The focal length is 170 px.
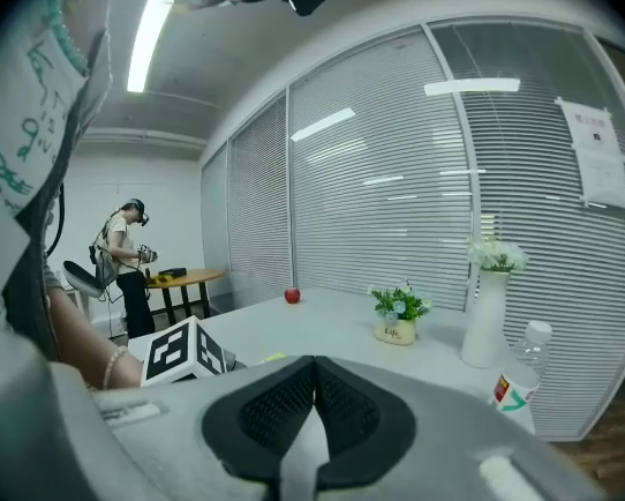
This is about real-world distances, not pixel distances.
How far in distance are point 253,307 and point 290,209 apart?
777mm

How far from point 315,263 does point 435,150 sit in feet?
3.105

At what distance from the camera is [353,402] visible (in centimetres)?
5.9

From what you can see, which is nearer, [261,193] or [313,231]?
[313,231]

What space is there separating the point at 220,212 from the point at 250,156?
0.883 meters

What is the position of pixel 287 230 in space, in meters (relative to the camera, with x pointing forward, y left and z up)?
(1.324, 0.189, 0.156)

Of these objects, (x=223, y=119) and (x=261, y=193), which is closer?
(x=261, y=193)

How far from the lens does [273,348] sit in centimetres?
44.7

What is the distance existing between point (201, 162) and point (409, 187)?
10.770 ft

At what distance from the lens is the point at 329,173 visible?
106.3 cm

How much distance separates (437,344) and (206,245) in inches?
117.42

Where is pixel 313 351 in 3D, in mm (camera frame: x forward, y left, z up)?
(429, -1, -276)

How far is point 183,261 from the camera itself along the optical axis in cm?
249.1

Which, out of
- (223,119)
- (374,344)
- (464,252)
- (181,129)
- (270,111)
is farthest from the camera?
(181,129)

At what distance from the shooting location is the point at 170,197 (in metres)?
2.378

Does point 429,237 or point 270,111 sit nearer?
point 429,237

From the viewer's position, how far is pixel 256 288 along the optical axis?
1668 millimetres

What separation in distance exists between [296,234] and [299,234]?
0.023m

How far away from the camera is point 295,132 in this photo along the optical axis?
4.030 ft

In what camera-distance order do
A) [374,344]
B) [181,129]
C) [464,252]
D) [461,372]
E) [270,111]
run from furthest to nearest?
[181,129] → [270,111] → [464,252] → [374,344] → [461,372]

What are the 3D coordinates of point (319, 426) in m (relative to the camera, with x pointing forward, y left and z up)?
(0.201, -0.011, -0.283)

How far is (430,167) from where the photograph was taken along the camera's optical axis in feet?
2.284

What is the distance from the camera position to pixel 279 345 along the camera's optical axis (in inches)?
18.08
